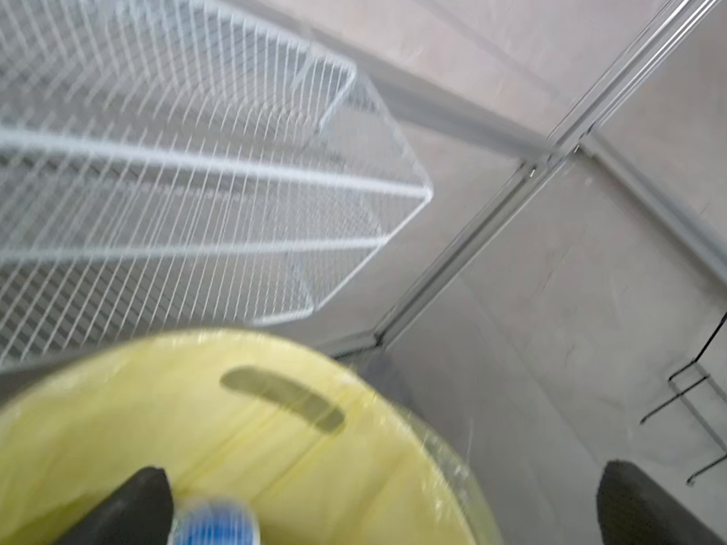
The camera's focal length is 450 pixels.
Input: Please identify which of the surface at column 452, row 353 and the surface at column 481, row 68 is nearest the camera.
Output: surface at column 481, row 68
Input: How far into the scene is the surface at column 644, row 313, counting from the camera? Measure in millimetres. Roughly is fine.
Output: 577
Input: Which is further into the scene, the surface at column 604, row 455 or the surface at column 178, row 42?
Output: surface at column 604, row 455
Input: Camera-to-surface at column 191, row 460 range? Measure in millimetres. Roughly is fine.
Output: 328
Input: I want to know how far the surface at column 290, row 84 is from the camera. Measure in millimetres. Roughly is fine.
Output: 277
